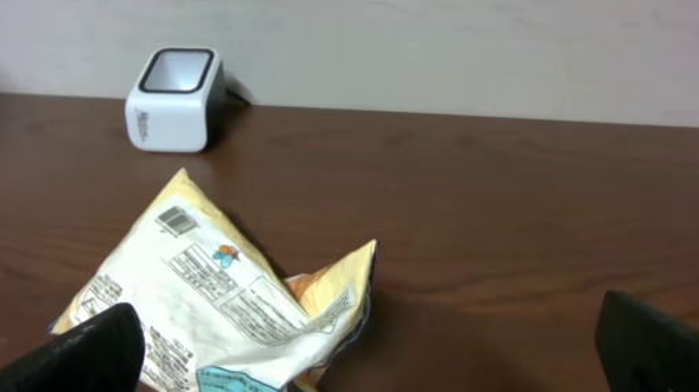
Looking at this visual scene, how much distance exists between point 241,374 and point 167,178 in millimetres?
298

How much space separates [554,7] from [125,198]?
0.51 metres

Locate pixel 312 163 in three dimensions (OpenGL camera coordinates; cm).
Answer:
(-3.9, 3.5, -48.4)

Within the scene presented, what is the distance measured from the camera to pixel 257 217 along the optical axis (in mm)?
405

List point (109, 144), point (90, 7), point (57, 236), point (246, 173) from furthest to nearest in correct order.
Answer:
point (90, 7), point (109, 144), point (246, 173), point (57, 236)

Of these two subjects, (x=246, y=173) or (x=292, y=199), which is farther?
(x=246, y=173)

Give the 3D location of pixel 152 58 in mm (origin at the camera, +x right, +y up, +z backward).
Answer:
(-227, 159, -514)

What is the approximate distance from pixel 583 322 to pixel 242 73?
1.600 ft

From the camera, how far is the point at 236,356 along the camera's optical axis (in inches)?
8.84

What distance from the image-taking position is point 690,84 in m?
0.54

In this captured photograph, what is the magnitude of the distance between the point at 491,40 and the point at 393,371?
0.42 m

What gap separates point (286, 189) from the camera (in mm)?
442

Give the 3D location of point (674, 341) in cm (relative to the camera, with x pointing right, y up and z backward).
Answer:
(5.4, -2.4, -7.4)

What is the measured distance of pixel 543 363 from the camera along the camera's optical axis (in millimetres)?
280

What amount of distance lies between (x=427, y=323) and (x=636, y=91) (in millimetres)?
453

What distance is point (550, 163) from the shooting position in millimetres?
485

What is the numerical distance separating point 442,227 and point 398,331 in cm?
12.3

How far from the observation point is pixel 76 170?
470 mm

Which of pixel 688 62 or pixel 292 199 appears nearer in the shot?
pixel 292 199

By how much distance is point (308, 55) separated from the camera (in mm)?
571

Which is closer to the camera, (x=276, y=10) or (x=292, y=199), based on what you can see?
(x=292, y=199)

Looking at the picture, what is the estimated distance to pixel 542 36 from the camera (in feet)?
1.73

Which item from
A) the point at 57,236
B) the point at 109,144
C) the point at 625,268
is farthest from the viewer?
the point at 109,144
